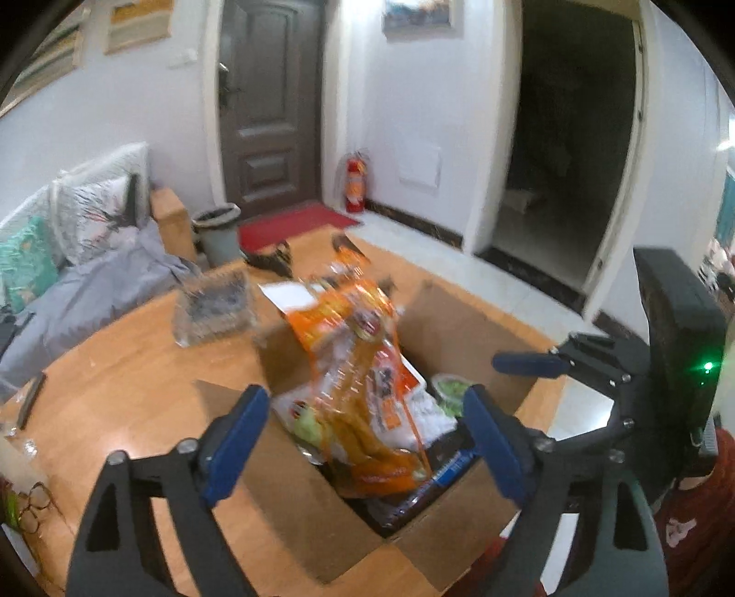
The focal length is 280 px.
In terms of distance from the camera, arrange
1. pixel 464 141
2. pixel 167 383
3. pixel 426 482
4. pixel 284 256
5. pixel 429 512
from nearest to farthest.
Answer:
pixel 429 512, pixel 426 482, pixel 167 383, pixel 284 256, pixel 464 141

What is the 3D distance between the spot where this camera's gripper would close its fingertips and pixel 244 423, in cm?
6.0

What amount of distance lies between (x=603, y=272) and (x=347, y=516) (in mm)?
1665

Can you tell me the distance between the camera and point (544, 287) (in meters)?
1.475

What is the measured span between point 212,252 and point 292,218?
860 mm

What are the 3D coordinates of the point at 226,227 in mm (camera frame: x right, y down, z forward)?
(-734, -437, 1295)

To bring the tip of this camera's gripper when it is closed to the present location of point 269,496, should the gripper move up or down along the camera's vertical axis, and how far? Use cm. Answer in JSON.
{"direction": "down", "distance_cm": 7.0}

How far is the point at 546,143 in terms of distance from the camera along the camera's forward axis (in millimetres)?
1680

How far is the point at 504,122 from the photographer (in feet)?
4.060

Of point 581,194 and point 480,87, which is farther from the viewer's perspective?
point 581,194

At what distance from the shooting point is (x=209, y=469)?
0.209 feet

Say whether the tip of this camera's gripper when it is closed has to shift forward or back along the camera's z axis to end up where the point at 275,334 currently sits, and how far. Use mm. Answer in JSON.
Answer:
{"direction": "forward", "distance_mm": 63}

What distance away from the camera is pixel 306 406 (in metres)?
0.226

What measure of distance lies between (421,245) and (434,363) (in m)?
1.626

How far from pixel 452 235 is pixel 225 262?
1.416m

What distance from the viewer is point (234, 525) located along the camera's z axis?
0.211 m

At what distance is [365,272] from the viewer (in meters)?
0.598

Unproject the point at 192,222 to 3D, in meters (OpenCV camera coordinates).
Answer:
(-0.944, -0.479, 1.263)

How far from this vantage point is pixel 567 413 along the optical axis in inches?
32.94

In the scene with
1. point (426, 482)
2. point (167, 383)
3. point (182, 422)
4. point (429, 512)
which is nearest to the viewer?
point (429, 512)

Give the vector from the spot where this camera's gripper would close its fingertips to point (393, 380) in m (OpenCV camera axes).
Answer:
(0.021, 0.020, 0.086)

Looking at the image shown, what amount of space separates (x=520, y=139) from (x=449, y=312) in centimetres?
248.0

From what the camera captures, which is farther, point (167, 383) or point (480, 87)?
point (480, 87)

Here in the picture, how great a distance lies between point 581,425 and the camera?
30.80 inches

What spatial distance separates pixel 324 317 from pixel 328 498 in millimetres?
132

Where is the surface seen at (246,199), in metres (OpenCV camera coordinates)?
(-0.897, -0.829, 1.846)

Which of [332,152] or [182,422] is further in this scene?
[332,152]
